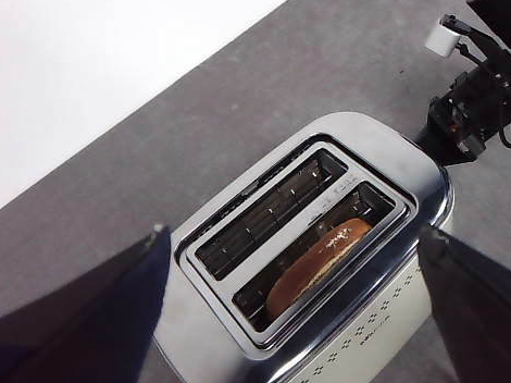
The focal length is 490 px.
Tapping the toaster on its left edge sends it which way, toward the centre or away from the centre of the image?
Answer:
Away from the centre.
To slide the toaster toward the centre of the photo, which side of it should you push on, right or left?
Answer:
Right.
